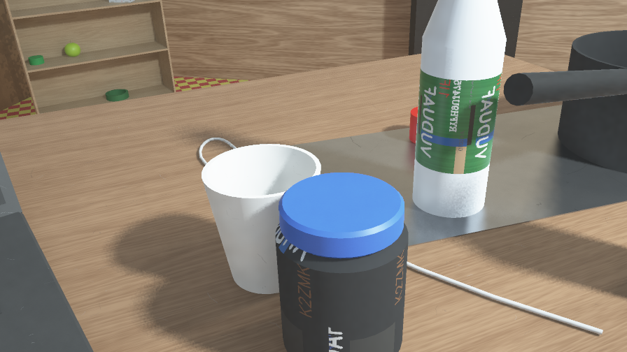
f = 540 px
The cup at <253, 214> to the jar at <341, 264>, how far? Roughly is fine. Answer: Looks like 8 centimeters.
Is the distance from the camera to pixel <544, 12> smaller than the distance from the camera to the cup at <253, 214>? Answer: no
What depth would a depth sensor at the camera report for the jar at <341, 264>? Roughly is fine. Answer: Its depth is about 26 centimeters.
What distance separates pixel <65, 6> from the camera? Roughly is fine. Answer: Its depth is about 210 centimeters.
Which is more close to camera, pixel <561, 7> or pixel <320, 243>? Answer: I'd say pixel <320, 243>.
Say whether pixel <586, 39> sits closer to the lens than pixel <421, 63> does. Answer: no
Is pixel <385, 235> more distant from the camera than 30 centimeters? Answer: no
Estimate the true distance between pixel <385, 235> and pixel <320, 243>. Roughly is fine. Answer: They're about 3 centimeters apart.
